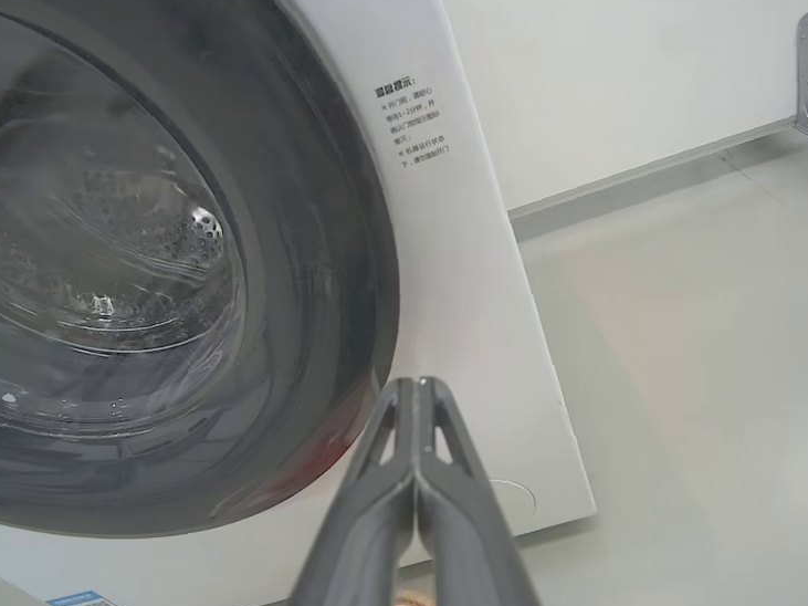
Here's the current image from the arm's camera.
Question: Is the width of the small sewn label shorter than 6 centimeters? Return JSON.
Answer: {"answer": true}

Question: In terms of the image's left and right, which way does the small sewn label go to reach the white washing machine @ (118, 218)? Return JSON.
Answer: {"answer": "left"}

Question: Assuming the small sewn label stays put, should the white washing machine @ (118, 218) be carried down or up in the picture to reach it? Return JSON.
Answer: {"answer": "up"}

